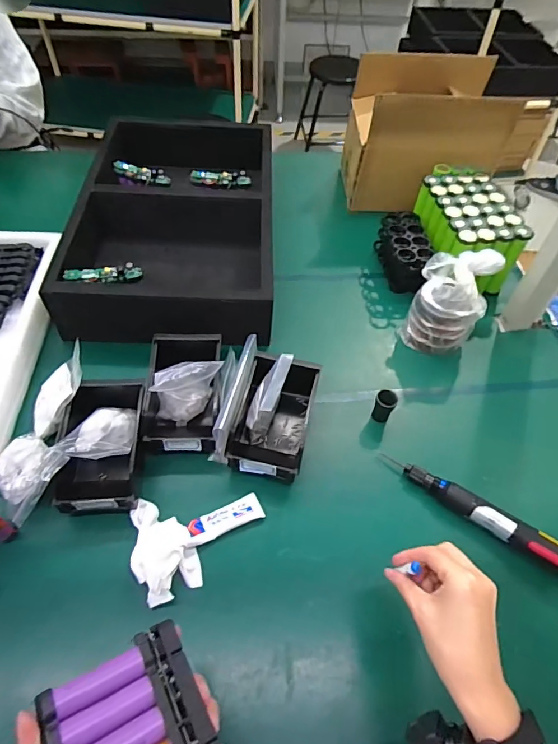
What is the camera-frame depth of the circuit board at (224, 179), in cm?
90.7
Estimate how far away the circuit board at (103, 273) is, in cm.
72.6
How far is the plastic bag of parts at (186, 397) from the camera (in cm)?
65.9
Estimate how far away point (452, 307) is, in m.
0.706
